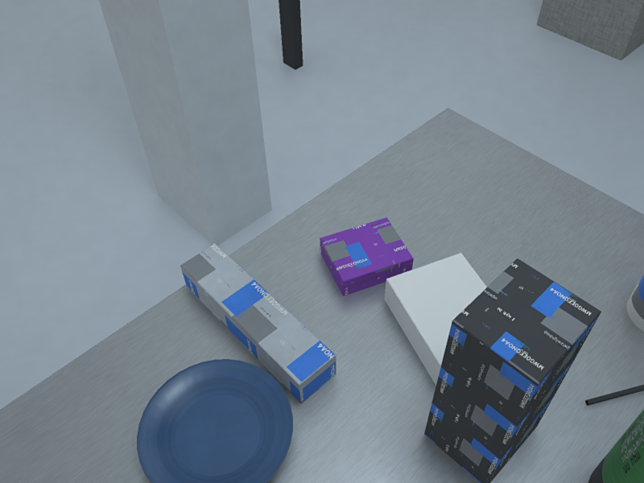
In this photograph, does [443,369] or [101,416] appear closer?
[443,369]

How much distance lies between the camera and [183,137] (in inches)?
65.26

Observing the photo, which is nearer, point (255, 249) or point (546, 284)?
point (546, 284)

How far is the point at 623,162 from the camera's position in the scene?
218.9 cm

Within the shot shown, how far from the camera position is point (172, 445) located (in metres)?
0.561

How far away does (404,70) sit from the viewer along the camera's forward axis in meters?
2.596

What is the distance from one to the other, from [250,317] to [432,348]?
0.592 ft

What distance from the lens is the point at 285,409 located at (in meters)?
0.570

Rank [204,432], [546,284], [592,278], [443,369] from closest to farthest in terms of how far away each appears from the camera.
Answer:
[546,284]
[443,369]
[204,432]
[592,278]

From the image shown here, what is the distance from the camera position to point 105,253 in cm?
195.2

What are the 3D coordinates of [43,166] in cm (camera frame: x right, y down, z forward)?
(-101.2, -27.4, 223.5)

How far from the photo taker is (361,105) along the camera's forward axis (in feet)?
7.998

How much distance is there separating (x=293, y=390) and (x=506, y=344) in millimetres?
241

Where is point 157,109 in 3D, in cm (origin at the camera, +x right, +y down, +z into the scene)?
(-45.3, -36.2, 169.0)

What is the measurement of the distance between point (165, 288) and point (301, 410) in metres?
1.346

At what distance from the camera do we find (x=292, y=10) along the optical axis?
2408mm

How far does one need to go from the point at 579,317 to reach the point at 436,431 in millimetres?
182
